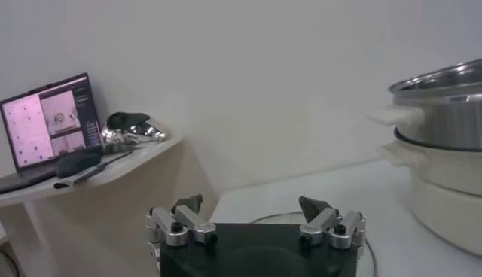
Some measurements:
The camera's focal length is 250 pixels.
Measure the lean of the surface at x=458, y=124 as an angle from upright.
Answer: approximately 2°
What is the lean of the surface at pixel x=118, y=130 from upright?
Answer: approximately 4°
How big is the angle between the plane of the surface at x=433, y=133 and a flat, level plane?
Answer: approximately 88°
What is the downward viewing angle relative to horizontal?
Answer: approximately 10°
